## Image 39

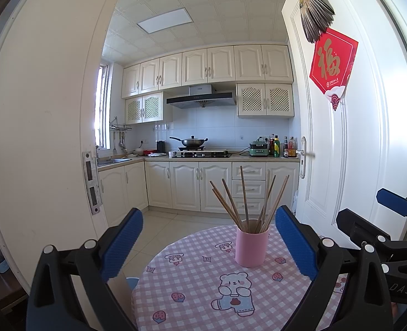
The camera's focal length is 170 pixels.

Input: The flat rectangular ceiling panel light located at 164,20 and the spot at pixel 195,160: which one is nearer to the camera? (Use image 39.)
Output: The flat rectangular ceiling panel light located at 164,20
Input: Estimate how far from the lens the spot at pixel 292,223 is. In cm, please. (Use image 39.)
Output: Approximately 9 cm
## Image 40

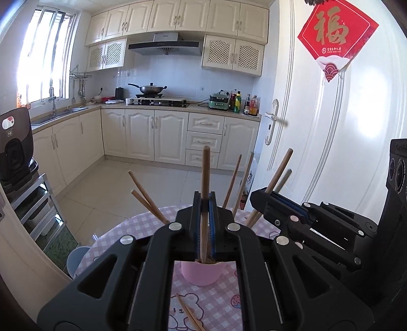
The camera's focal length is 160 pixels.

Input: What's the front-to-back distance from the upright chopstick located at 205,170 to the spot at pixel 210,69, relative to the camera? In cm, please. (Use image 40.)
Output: Approximately 180 cm
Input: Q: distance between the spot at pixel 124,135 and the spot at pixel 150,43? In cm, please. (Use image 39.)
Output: Approximately 152 cm
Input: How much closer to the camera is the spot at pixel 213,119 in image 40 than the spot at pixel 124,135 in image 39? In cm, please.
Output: 88 cm
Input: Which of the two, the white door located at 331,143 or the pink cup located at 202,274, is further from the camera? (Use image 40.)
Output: The white door
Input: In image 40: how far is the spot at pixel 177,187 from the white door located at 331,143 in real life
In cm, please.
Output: Approximately 148 cm
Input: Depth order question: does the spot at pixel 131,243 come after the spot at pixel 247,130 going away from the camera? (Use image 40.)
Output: No
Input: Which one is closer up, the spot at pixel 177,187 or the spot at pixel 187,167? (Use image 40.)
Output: The spot at pixel 177,187
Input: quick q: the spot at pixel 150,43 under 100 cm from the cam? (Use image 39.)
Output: No
